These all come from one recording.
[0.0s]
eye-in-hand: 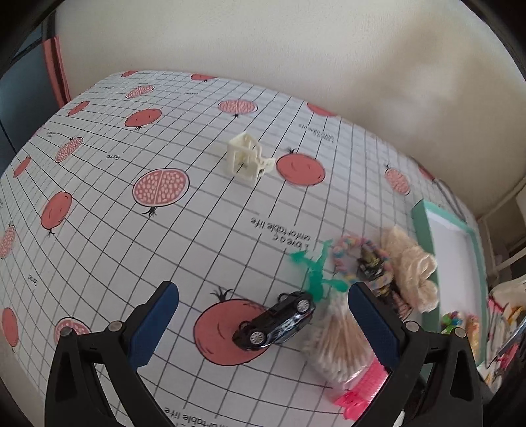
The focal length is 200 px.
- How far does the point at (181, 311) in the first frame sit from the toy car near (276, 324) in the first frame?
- around 2.9 in
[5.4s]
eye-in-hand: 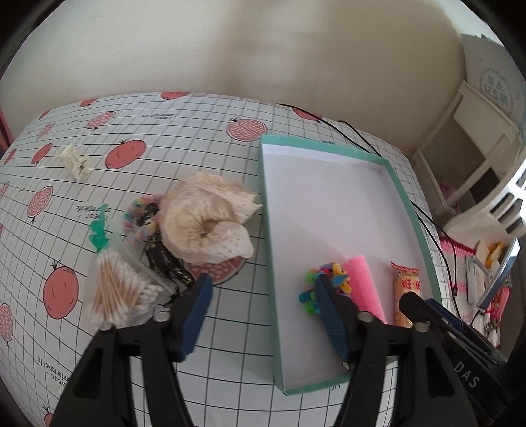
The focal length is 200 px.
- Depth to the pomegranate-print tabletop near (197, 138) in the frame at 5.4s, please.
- around 10.5 in
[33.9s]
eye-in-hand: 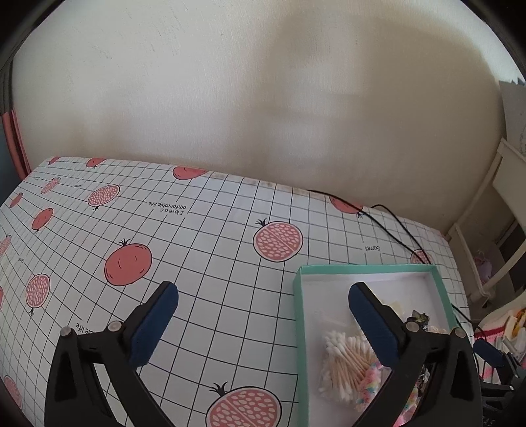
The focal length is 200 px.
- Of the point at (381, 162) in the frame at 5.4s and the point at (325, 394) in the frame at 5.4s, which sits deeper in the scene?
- the point at (381, 162) in the frame at 5.4s
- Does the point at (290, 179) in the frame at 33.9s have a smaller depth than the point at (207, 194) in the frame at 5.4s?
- no
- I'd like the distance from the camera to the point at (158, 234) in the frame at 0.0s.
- around 6.5 in
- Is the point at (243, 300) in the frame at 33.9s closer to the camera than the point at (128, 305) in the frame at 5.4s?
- no
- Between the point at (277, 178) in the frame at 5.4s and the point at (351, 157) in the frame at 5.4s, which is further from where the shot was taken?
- the point at (351, 157) in the frame at 5.4s
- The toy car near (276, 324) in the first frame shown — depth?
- around 5.3 in
